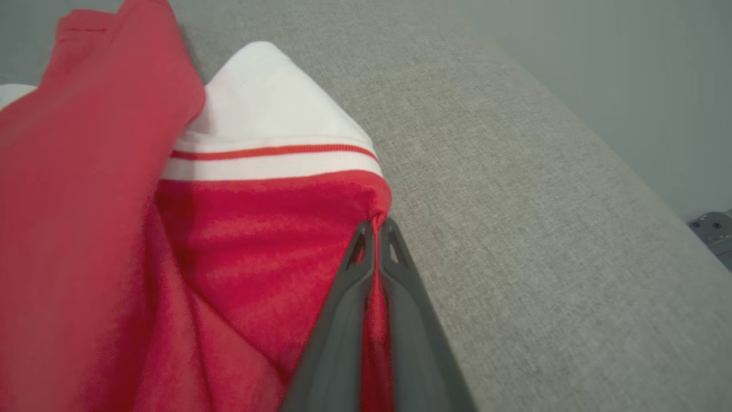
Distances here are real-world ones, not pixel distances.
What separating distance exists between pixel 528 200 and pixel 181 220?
0.154m

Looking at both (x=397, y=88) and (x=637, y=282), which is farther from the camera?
(x=397, y=88)

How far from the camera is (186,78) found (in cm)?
13.0

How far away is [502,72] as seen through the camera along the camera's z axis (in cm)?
20.3

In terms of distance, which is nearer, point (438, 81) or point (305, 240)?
point (305, 240)

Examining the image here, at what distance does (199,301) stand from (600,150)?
0.771 feet

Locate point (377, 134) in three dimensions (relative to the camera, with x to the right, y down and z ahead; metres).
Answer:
(0.006, -0.037, 0.146)

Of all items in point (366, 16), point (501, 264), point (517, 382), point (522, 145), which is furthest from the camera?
point (366, 16)

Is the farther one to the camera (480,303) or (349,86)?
(349,86)

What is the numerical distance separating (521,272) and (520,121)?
0.337 feet

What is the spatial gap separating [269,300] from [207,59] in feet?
0.498

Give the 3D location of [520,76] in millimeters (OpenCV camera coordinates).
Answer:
(114, -95, 206)

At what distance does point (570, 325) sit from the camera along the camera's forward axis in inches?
4.26

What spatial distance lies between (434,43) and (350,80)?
0.275 feet

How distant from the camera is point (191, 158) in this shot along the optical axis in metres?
0.109

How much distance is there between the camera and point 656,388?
100 millimetres

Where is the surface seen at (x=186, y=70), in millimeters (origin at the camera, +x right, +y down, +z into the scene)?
(-88, -66, 135)

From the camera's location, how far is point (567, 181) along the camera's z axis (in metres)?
0.152

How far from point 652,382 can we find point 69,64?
1.024 feet

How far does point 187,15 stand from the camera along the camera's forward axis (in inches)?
7.42

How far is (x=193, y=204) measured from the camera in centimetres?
10.6

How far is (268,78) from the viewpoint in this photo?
5.32 inches

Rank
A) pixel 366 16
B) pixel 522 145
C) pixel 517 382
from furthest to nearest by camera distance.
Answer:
pixel 366 16
pixel 522 145
pixel 517 382
